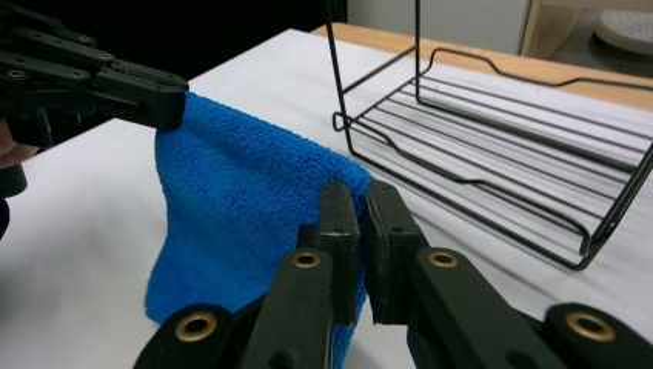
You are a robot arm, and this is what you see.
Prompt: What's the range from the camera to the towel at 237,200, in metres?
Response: 0.161 m

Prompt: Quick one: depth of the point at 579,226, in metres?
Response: 0.208 m

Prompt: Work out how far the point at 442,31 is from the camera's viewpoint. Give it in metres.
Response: 1.437 m

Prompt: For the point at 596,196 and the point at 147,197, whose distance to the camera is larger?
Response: the point at 147,197

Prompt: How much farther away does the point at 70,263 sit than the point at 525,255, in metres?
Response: 0.068 m

